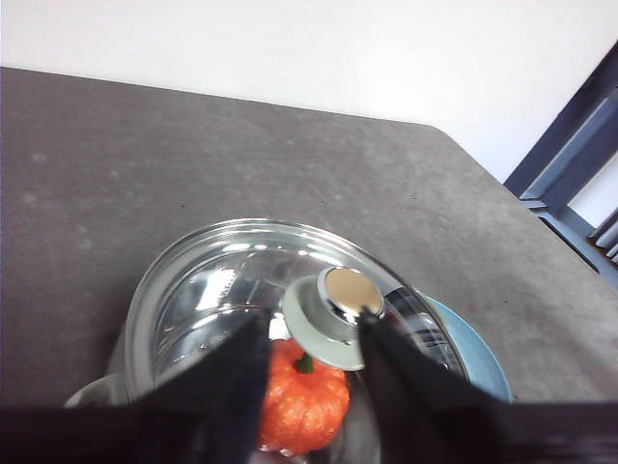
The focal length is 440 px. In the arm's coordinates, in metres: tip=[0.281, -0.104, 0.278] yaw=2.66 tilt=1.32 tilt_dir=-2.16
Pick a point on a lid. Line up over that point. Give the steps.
Lid: pixel (196, 294)
Spot straight below the gripper: below the image
Offset right in the image ≈ -0.034 m
Offset up in the image ≈ 0.143 m
Image right, in the arm's axes = (cos(yaw), sin(yaw)) = (cos(2.66), sin(2.66)) = (-0.886, 0.463)
Image up, in the arm's axes = (-sin(yaw), cos(yaw)) = (-0.463, -0.886)
Move = offset right · image right + offset up · image up = -0.034 · (-0.886, 0.463) + 0.143 · (-0.463, -0.886) = (-0.036, -0.142) m
Target = tip + move = (0.281, -0.104) + (-0.036, -0.142) = (0.245, -0.246) m
Distance to move = √((-0.036)² + (-0.142)²) = 0.146 m
Lined up before moving (within 0.02 m)? 0.146 ≥ 0.02, so no
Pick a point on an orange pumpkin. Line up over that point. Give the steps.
Orange pumpkin: pixel (307, 395)
Spot straight below the gripper: below the image
Offset right in the image ≈ 0.058 m
Offset up in the image ≈ 0.088 m
Image right, in the arm's axes = (cos(yaw), sin(yaw)) = (cos(2.66), sin(2.66)) = (-0.886, 0.463)
Image up, in the arm's axes = (-sin(yaw), cos(yaw)) = (-0.463, -0.886)
Move = offset right · image right + offset up · image up = 0.058 · (-0.886, 0.463) + 0.088 · (-0.463, -0.886) = (-0.092, -0.051) m
Target = tip + move = (0.281, -0.104) + (-0.092, -0.051) = (0.189, -0.155) m
Distance to move = √((-0.092)² + (-0.051)²) = 0.105 m
Lined up before moving (within 0.02 m)? 0.105 ≥ 0.02, so no
